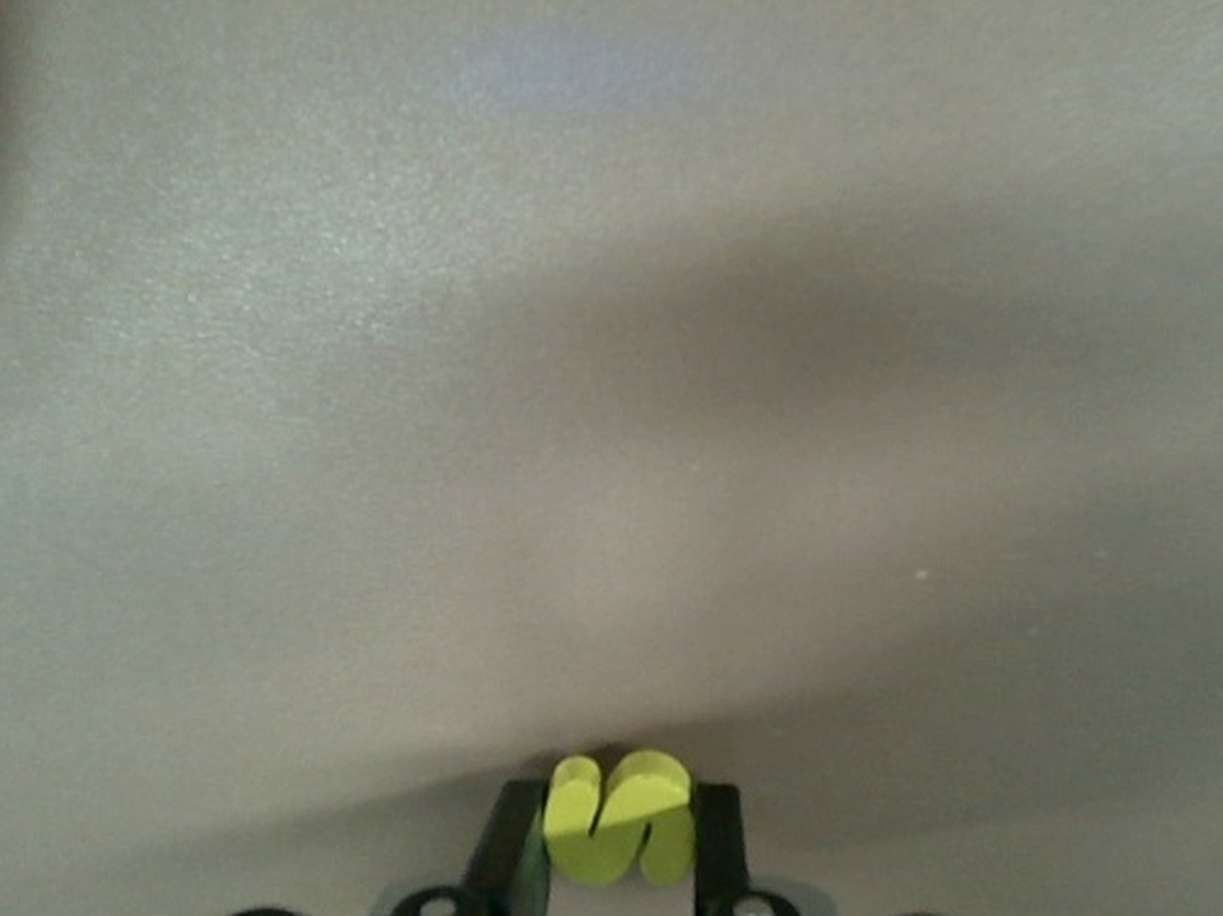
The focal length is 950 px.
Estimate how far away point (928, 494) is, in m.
0.155
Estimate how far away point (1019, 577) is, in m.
0.158
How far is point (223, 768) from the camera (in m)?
0.163
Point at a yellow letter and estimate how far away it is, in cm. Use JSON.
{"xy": [596, 841], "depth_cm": 14.5}
